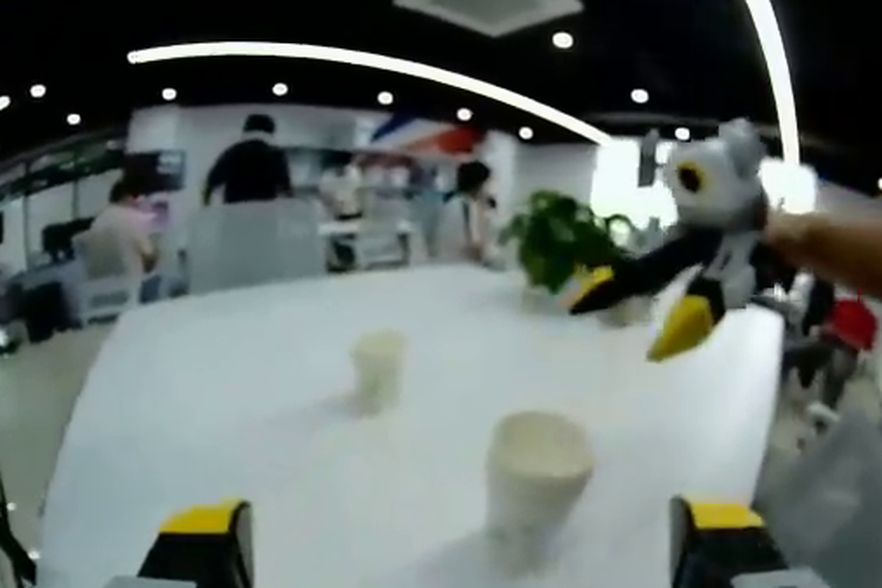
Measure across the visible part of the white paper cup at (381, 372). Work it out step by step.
Physical span ≈ 5.3 cm
Opposite edges: (356, 372), (400, 372)
Span in the image = 400 − 356 = 44 px
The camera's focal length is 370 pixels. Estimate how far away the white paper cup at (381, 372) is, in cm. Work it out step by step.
Depth = focal length × physical span / span in the image = 370 × 5.3 / 44 = 44.6 cm
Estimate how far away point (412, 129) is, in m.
5.195
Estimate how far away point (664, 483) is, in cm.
33.5
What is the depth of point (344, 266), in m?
2.906
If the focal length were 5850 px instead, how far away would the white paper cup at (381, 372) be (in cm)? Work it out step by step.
Depth = focal length × physical span / span in the image = 5850 × 5.3 / 44 = 704.7 cm
